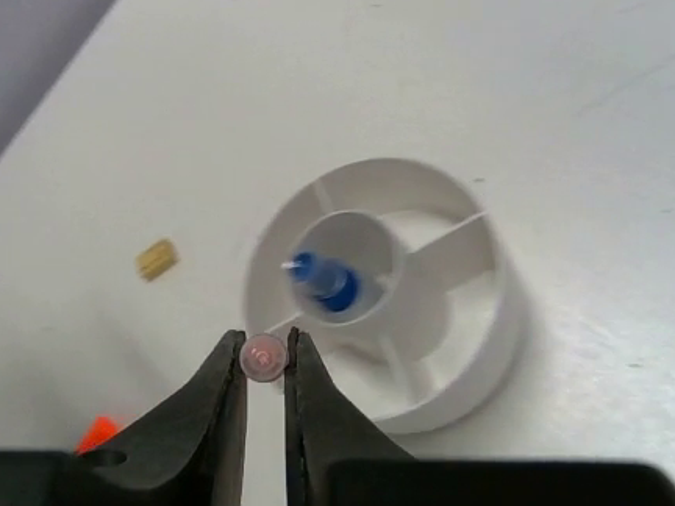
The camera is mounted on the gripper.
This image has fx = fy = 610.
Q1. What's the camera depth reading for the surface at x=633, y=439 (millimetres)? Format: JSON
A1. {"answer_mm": 333}

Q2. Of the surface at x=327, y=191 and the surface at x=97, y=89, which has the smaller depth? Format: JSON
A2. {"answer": "surface at x=327, y=191"}

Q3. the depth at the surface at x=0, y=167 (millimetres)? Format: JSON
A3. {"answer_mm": 687}

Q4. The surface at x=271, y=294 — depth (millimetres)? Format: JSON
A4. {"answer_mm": 376}

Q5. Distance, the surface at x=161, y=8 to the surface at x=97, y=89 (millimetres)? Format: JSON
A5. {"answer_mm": 111}

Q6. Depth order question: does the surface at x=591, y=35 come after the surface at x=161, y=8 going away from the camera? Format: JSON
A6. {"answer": false}

